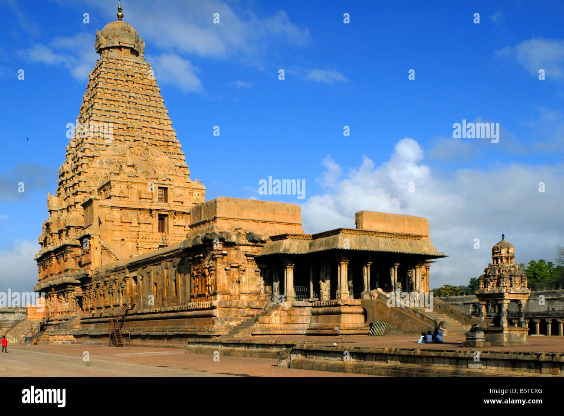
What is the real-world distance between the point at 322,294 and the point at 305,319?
5.81 ft

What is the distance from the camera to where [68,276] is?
66.8m

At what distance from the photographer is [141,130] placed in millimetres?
77250

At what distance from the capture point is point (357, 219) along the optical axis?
129 feet

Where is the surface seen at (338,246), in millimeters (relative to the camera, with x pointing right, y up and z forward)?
(3007, -2055, 35750)

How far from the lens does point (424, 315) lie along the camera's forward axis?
107ft

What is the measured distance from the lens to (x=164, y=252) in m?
45.3

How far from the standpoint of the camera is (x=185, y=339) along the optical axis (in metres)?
39.2

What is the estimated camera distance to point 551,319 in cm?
6284

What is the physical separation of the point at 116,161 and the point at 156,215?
28.7ft

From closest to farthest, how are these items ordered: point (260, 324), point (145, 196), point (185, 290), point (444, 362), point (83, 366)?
point (444, 362)
point (83, 366)
point (260, 324)
point (185, 290)
point (145, 196)

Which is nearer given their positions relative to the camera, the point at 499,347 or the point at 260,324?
the point at 499,347

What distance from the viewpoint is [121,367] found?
2323cm

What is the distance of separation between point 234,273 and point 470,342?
1946 centimetres

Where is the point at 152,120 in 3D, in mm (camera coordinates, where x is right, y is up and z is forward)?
(-15318, 10341, 79000)

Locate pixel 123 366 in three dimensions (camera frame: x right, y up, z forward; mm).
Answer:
(-5687, -5687, 23953)

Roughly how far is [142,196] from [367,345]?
166 ft

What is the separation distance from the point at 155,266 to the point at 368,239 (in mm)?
17164

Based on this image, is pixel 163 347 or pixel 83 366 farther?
pixel 163 347

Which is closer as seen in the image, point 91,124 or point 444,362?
point 444,362

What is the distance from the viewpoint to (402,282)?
135ft

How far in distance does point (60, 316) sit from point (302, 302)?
4019 cm

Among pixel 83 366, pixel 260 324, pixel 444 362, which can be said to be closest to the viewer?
pixel 444 362
